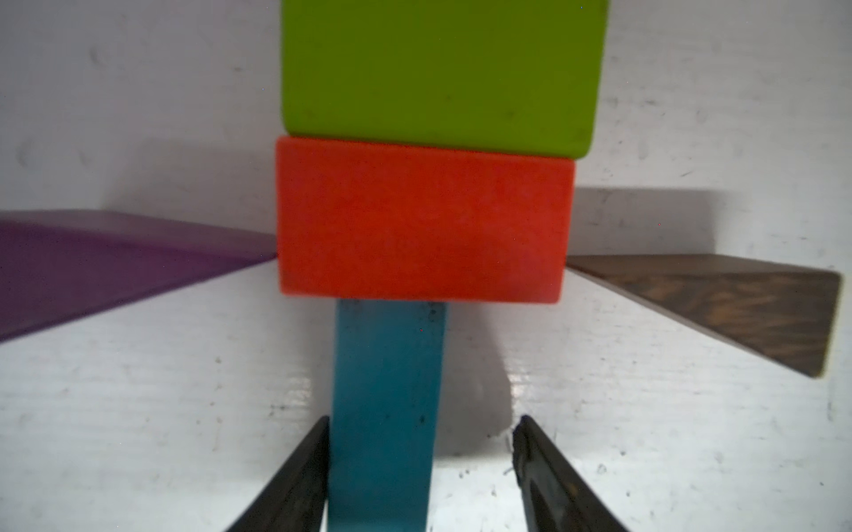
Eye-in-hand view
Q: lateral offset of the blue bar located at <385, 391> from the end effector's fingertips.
left by 0.4 inches
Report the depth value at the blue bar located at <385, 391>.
around 3.1 inches
